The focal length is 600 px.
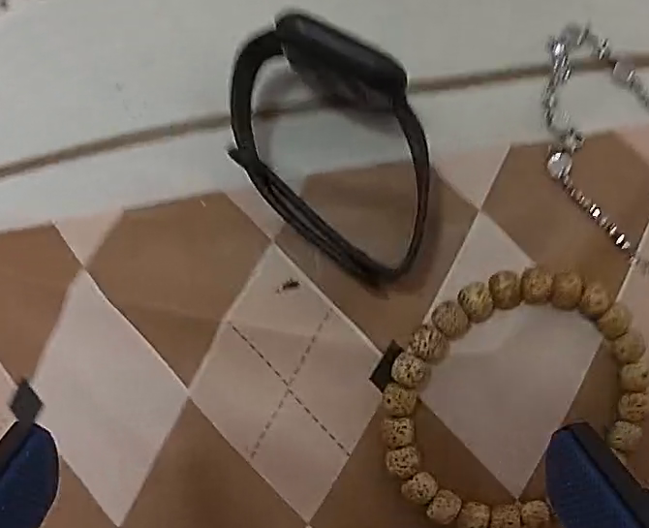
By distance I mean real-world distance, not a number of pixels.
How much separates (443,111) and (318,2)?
0.06 m

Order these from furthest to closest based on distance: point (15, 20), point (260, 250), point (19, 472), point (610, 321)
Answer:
point (15, 20) > point (260, 250) > point (610, 321) > point (19, 472)

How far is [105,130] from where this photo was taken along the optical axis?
186 millimetres

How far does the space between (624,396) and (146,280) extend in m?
0.14

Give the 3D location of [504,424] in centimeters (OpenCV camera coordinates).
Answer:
(5.0, 4.5, 15.7)

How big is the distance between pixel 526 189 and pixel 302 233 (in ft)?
0.22

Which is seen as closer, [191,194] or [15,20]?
[191,194]

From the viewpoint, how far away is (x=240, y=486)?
6.43 inches

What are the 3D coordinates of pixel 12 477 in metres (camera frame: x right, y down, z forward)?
(-0.052, 0.036, 0.085)

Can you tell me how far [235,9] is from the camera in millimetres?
186

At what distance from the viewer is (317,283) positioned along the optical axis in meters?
0.17

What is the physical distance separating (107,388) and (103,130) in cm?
8.5

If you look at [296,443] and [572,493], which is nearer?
[572,493]

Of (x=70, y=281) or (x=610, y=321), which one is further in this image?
(x=70, y=281)

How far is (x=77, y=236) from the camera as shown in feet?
0.59

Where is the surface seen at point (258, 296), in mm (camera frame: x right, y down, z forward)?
(-19, 10, 171)

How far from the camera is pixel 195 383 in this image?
0.555 ft

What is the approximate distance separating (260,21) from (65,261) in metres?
0.10

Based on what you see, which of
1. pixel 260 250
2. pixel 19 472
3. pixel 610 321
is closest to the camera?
pixel 19 472

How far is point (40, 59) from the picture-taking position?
0.638 feet

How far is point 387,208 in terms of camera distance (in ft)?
0.56

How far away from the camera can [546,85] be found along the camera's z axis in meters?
0.17

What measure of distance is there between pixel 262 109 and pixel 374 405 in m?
0.09
